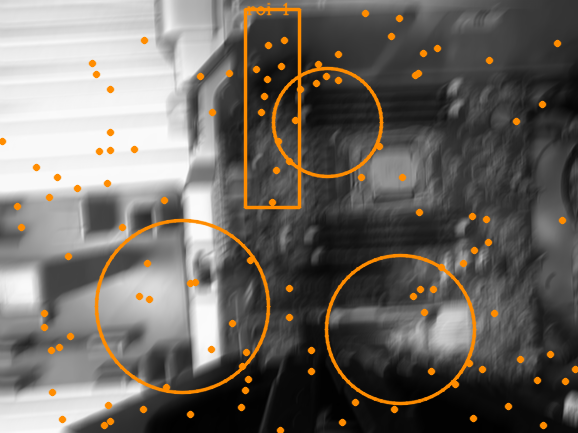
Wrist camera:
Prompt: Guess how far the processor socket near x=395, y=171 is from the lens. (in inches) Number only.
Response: 13.8

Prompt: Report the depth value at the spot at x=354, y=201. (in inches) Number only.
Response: 13.9

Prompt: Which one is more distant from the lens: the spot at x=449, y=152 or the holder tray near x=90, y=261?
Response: spot at x=449, y=152

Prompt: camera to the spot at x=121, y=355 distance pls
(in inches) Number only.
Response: 14.6

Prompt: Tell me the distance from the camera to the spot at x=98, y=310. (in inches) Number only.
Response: 14.6

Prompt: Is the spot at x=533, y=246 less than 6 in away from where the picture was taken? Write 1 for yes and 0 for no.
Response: 0

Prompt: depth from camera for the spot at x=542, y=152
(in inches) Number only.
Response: 13.9

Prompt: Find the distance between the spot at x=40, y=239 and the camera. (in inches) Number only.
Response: 14.6

